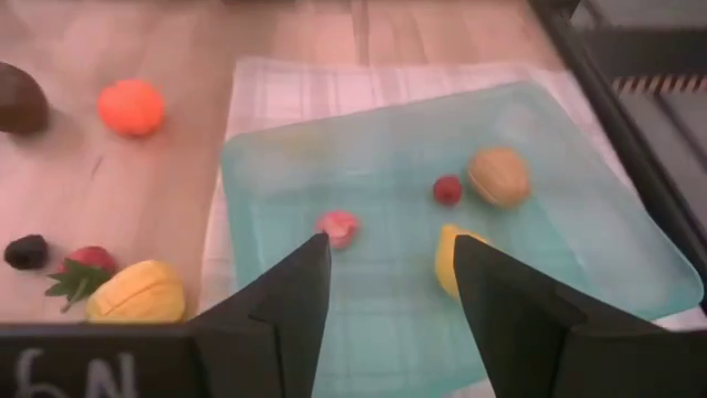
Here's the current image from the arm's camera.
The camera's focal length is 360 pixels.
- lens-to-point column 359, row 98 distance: 14.3 inches.
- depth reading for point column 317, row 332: 3.8 inches.
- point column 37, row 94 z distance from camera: 12.3 inches.
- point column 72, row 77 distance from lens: 14.3 inches.
